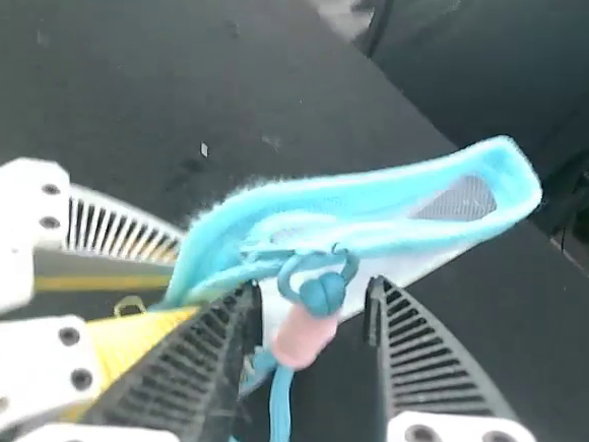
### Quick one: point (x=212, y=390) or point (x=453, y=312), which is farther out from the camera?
Point (x=453, y=312) is farther.

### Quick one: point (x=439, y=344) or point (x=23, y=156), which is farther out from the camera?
Point (x=23, y=156) is farther.

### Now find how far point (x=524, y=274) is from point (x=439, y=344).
Just about 341mm.

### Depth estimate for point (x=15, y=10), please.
The depth is 444mm.

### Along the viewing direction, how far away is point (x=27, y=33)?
It's about 431mm away.

